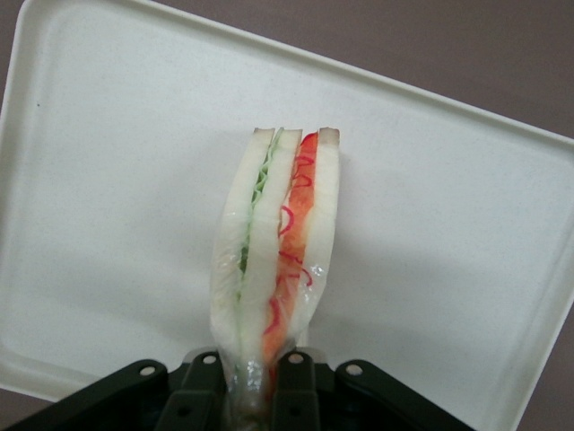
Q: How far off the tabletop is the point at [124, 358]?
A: 0.000 meters
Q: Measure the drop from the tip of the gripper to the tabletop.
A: 0.074 meters
